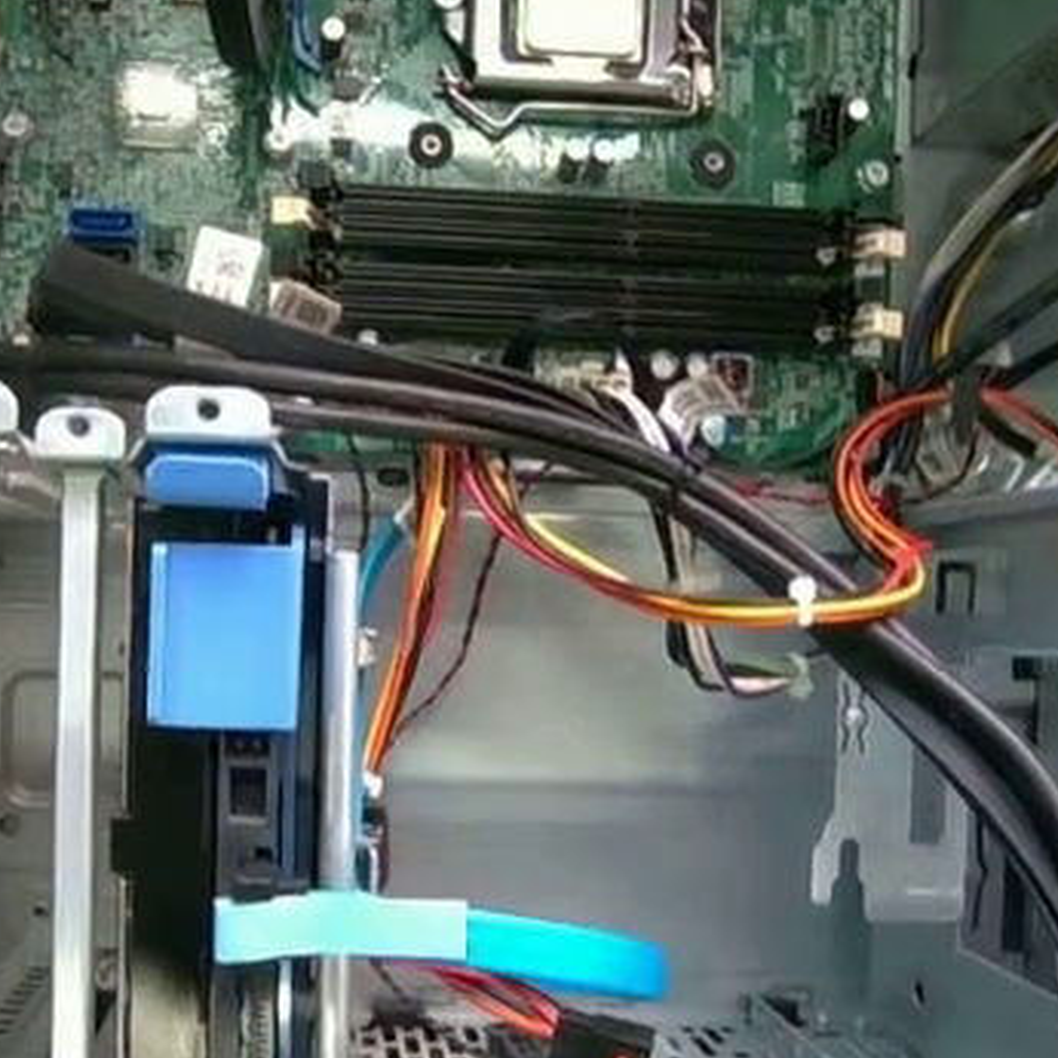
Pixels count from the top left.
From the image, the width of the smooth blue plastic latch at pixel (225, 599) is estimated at 21 millimetres.
